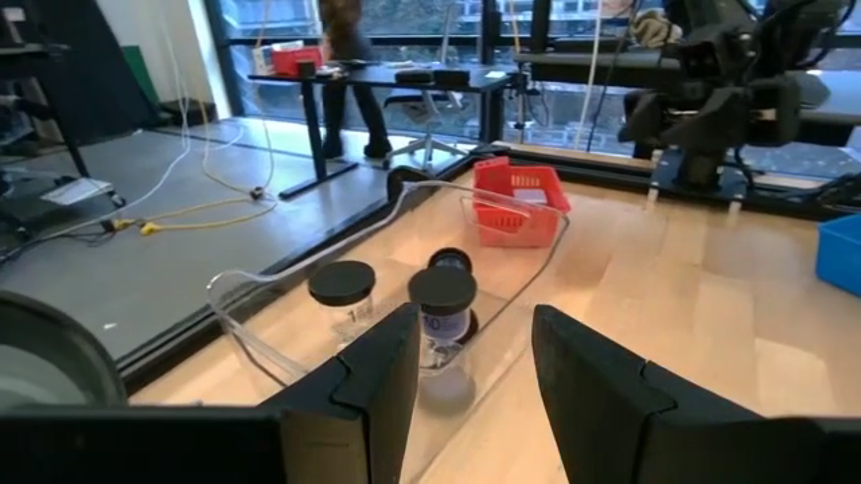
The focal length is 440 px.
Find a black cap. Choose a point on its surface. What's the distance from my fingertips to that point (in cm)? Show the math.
Where the fingertips would meet: at (474, 322), depth ≈ 11.0 cm
Black cap: at (342, 283), depth ≈ 29.7 cm
Forward = object depth - fingertip depth = 29.7 - 11.0 = 18.7 cm
Right of the fingertips ≈ -7.3 cm
Down from the fingertips ≈ 0.6 cm
Straight-line distance = √(forward² + right² + down²) = √(18.7² + (-7.3)² + 0.6²) = 20.1 cm
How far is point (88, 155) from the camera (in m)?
3.913
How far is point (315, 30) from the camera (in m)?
4.083
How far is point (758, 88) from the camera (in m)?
0.408
